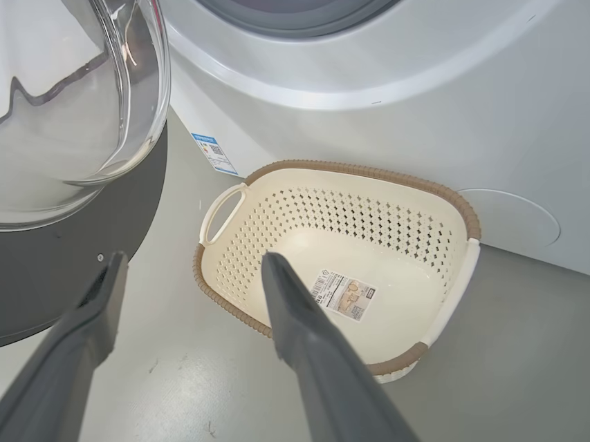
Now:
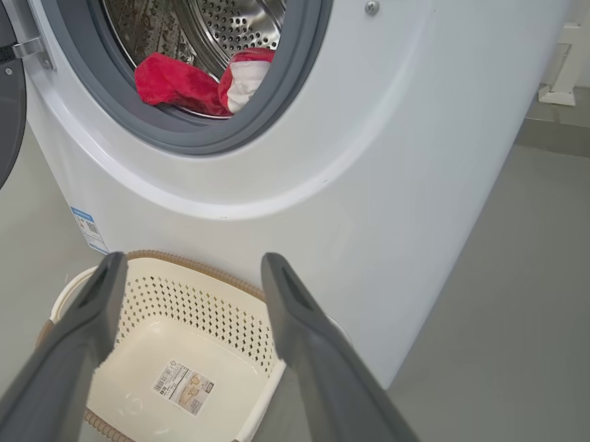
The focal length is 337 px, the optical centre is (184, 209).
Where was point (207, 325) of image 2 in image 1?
[359, 230]
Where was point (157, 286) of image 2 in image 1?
[297, 198]
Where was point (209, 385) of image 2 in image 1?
[370, 290]
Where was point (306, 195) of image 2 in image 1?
[501, 45]
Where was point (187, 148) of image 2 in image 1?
[318, 29]
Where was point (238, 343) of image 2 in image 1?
[401, 245]
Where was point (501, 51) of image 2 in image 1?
out of view
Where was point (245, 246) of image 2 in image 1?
[402, 133]
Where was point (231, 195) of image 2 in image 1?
[382, 74]
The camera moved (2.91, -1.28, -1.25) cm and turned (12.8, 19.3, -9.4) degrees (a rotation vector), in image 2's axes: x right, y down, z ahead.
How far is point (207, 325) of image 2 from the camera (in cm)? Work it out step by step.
Same point in image 1: (359, 230)
Lens distortion: small
Corrected for the turn = (359, 230) rotated by (-12.8, -19.3, 9.4) degrees = (226, 320)
Shift in x = 226 - 207 = 19 px
Pixels from centre = 226 - 184 = 42 px
Depth = (focal length × move right - pixels from centre × move ahead) / shift = (337 × 2.91 - 42 × (-1.25)) / 19 = (980.67 - (-52.5)) / 19 = 1033.17 / 19 = 54.4 cm
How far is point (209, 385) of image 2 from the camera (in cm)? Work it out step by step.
Same point in image 1: (370, 290)
Lens distortion: small
Corrected for the turn = (370, 290) rotated by (-12.8, -19.3, 9.4) degrees = (230, 382)
Shift in x = 230 - 209 = 21 px
Pixels from centre = 230 - 184 = 46 px
Depth = (focal length × move right - pixels from centre × move ahead) / shift = (337 × 2.91 - 46 × (-1.25)) / 21 = (980.67 - (-57.5)) / 21 = 1038.17 / 21 = 49.4 cm
